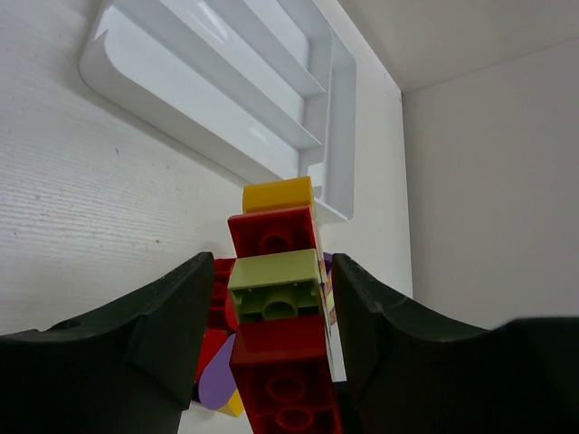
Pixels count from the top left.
I want to know how far the lime brick at pixel (x=276, y=283) is from the camera. Measure in millimeters.
=> 121 millimetres.
Hey, which is nearer the camera, point (x=232, y=23) or point (x=120, y=369)?
=> Point (x=120, y=369).
I need to know which is nearer the camera, point (x=75, y=283) or point (x=82, y=334).
=> Point (x=82, y=334).
Are the camera and point (x=213, y=202) separated by more than 800 millimetres? Answer yes or no.
=> No.
Give me the depth of point (x=403, y=330). Measure in millimeters.
=> 68 millimetres.
In this picture, how far from the camera is point (x=252, y=382), in millimeters?
=> 115 millimetres.
